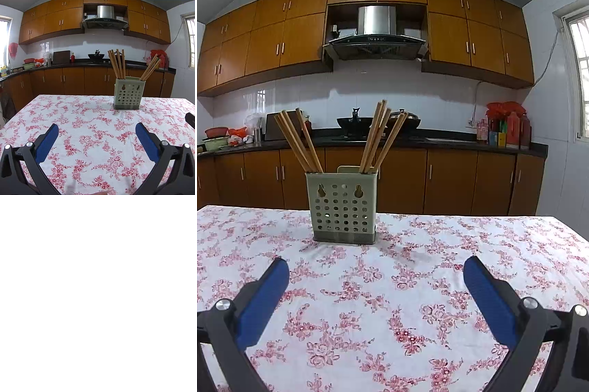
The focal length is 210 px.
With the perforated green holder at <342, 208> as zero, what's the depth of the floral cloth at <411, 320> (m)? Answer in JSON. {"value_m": -0.156}
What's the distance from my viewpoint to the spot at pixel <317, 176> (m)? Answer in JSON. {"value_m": 0.366}
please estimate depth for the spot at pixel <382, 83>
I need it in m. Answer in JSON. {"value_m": 1.892}
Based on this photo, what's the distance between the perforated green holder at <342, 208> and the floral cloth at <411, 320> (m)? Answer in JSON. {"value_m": 0.239}
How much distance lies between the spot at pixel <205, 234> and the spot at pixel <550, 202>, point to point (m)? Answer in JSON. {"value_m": 2.232}
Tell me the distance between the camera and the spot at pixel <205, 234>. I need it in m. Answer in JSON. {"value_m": 0.358}
